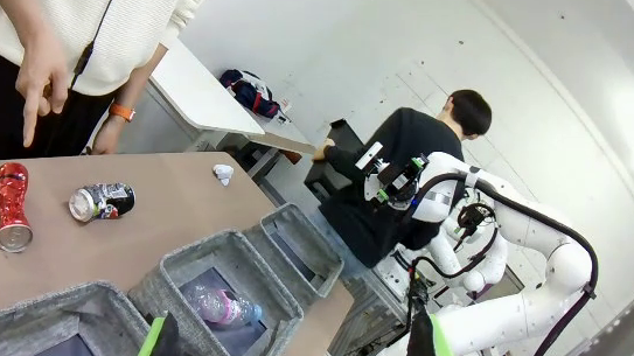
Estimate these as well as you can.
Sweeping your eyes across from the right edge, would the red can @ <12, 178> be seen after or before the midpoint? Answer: After.
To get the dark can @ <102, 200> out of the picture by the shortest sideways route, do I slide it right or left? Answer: Left.
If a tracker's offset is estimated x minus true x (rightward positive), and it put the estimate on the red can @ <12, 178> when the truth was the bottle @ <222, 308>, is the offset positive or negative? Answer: Negative.
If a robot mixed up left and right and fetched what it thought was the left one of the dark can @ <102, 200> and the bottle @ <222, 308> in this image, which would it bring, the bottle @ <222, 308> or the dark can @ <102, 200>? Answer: The bottle.
